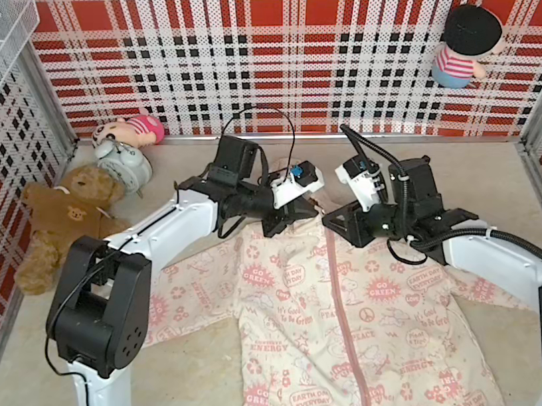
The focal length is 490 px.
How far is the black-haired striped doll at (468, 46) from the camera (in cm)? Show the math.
Edges: (459, 88), (478, 4)
Actual size: about 16.5 cm
Size in the image = sqrt((478 - 459)^2 + (88 - 4)^2) = 86 px
Depth = focal length * actual size / size in the image = 490 * 16.5 / 86 = 94.0 cm
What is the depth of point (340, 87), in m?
1.189
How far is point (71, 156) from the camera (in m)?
1.230
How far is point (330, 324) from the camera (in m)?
0.927
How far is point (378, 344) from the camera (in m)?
0.896
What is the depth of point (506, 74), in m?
1.141
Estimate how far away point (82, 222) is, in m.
0.998
